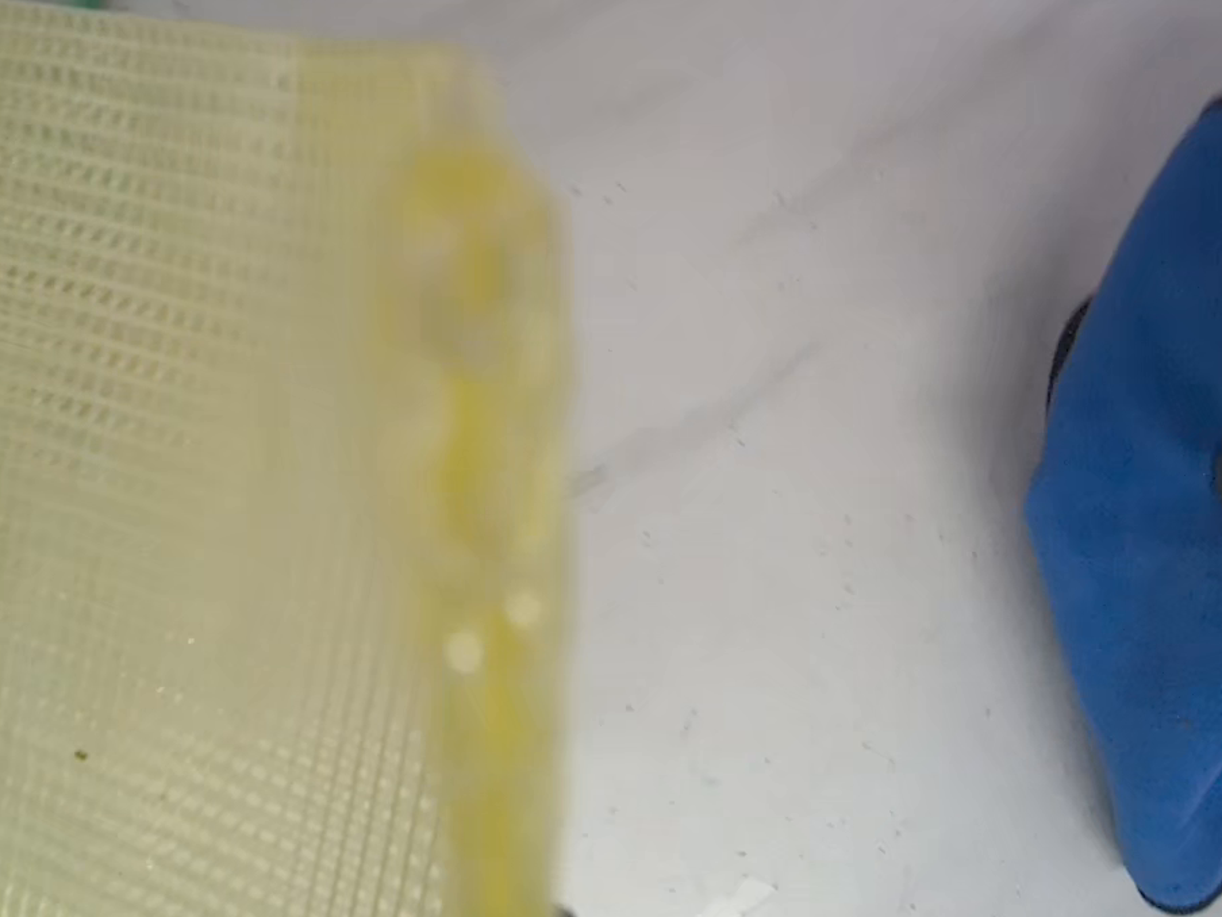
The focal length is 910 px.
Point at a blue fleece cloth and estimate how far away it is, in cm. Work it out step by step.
Location: (1221, 643)
Edges: (1203, 114), (1207, 902)
Apparent size = sqrt((1207 - 1203)^2 + (902 - 114)^2) = 788 px
Physical size ≈ 25.6 cm
Distance from the camera = focal length * physical size / apparent size = 910 * 25.6 / 788 = 29.6 cm
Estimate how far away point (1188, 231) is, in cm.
29.0
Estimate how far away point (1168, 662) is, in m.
0.297
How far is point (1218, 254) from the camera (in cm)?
28.4
